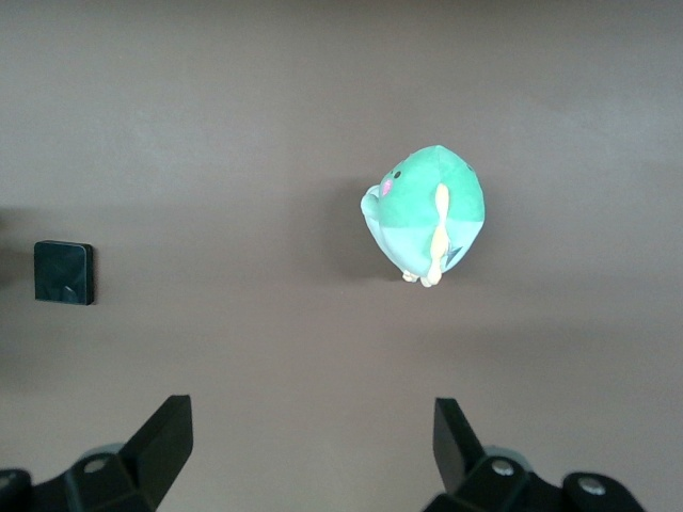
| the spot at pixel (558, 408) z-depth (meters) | 0.585 |
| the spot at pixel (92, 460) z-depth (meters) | 0.111 |
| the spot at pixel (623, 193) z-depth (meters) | 0.539 |
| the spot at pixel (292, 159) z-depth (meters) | 0.542 |
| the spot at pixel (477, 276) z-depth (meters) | 0.560 |
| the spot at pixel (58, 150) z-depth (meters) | 0.545 |
